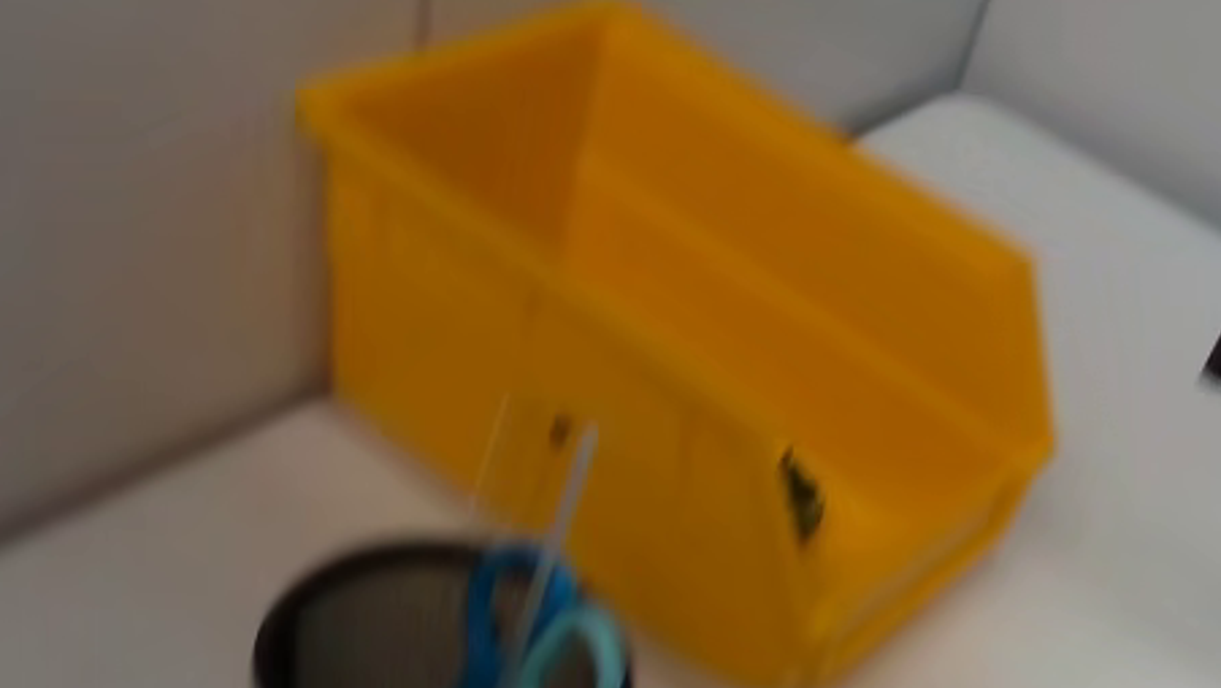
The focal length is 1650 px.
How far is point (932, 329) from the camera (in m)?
0.56
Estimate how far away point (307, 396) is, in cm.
57.6
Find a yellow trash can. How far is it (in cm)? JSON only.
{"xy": [588, 228], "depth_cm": 62.4}
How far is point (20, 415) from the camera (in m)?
0.48
